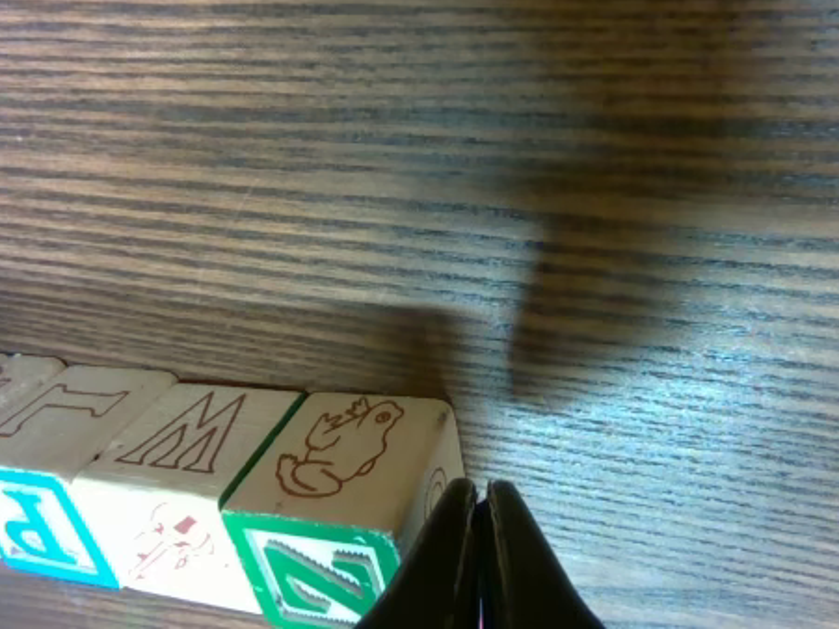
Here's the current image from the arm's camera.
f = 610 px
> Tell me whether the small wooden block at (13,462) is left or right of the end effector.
Left.
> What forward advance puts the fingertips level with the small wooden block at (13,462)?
Roughly 1.1cm.
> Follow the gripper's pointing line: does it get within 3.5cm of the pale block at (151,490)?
No.
